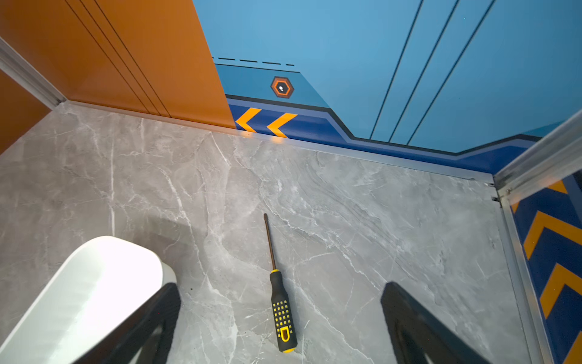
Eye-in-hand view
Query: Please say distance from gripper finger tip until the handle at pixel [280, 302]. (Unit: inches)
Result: 8.8
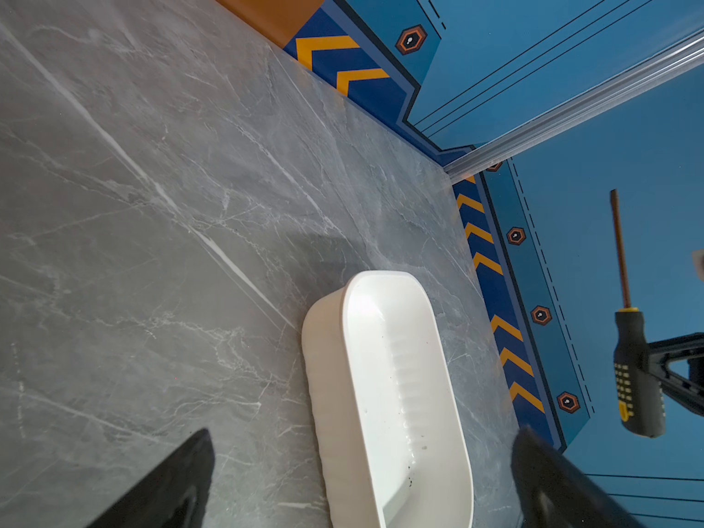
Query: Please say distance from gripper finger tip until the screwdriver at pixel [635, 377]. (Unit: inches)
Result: 10.6
